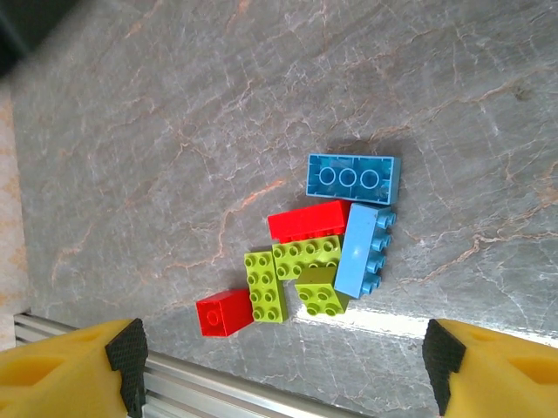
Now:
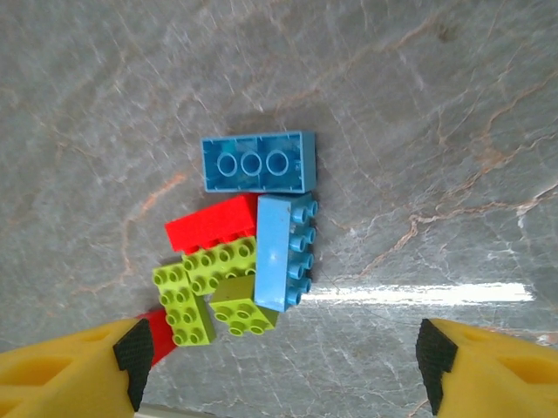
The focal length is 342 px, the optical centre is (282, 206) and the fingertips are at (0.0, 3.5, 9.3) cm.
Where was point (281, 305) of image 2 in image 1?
[357, 292]
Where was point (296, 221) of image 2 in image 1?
[379, 226]
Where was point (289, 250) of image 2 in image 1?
[370, 248]
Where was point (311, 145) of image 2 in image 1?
[398, 169]
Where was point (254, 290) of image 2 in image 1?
[335, 277]
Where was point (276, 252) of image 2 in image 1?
[360, 248]
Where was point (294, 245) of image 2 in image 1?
[375, 245]
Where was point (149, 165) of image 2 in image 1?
[255, 169]
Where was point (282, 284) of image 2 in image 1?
[361, 275]
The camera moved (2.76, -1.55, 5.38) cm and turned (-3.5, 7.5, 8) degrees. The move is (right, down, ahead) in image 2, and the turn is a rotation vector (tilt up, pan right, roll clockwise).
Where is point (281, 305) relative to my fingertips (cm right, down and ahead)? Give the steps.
In image 1: (357, 292)
Lens distortion: small
Without the rotation = (357, 292) rotated by (3.5, -7.5, -8) degrees = (320, 261)
Shift in y = 261 - 305 = -44 px
Pixels from centre = 261 - 206 = 55 px
Depth = (focal length × move down - pixels from centre × move ahead) / shift = (342 × (-1.55) - 55 × 5.38) / (-44) = (-530.1 - 295.9) / (-44) = -826 / (-44) = 18.8 cm
Right of the camera = (x - centre x) × depth / focal length = (281 - 282) × 18.8 / 342 = -0.1 cm
Down from the camera = (y - centre y) × depth / focal length = (305 - 206) × 18.8 / 342 = 5.4 cm
From the fingertips = (right, down, depth) - fingertips = (-0.1, 5.4, 18.8) - (0.0, 3.5, 9.3) = (-0.1, 1.9, 9.5) cm
Between the fingers? no
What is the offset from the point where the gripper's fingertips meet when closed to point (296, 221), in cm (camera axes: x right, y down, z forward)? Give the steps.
In image 1: (379, 226)
Lens distortion: small
Without the rotation = (379, 226) rotated by (3.5, -7.5, -8) degrees = (333, 195)
Shift in x = 333 - 296 = 37 px
Pixels from centre = 333 - 282 = 51 px
Depth = (focal length × move right - pixels from centre × move ahead) / shift = (342 × 2.76 - 51 × 5.38) / 37 = (943.92 - 274.38) / 37 = 669.54 / 37 = 18.1 cm
Right of the camera = (x - centre x) × depth / focal length = (296 - 282) × 18.1 / 342 = 0.7 cm
Down from the camera = (y - centre y) × depth / focal length = (221 - 206) × 18.1 / 342 = 0.8 cm
From the fingertips = (right, down, depth) - fingertips = (0.7, 0.8, 18.1) - (0.0, 3.5, 9.3) = (0.7, -2.7, 8.8) cm
Between the fingers? no
